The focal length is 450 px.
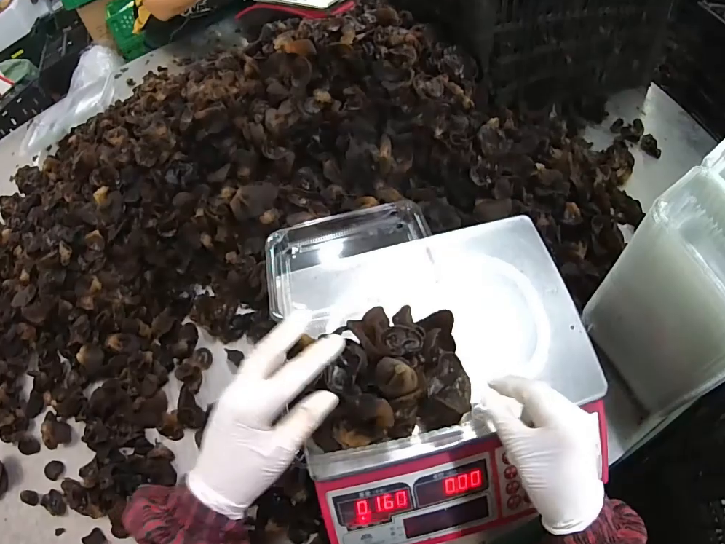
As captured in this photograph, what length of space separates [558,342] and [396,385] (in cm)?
17.8

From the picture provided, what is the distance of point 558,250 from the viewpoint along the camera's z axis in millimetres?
558

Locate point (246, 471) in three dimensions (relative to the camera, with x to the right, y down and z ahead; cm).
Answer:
(-7.7, 13.6, 27.6)

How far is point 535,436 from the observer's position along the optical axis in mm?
286

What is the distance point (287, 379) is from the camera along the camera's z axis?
300mm

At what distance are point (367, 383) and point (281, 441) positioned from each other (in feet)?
0.331

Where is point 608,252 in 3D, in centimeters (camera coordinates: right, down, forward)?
(34.3, -3.1, 55.3)

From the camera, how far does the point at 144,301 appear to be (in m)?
0.566

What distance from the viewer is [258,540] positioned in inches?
16.41

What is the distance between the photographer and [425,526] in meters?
0.386

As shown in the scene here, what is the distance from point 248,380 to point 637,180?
27.44 inches

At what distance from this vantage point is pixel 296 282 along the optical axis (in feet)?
1.552

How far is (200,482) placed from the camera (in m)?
0.270

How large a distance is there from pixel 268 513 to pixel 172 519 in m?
0.193

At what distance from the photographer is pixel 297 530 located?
41.8 centimetres

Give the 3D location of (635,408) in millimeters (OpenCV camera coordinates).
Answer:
(360, 164, 480)
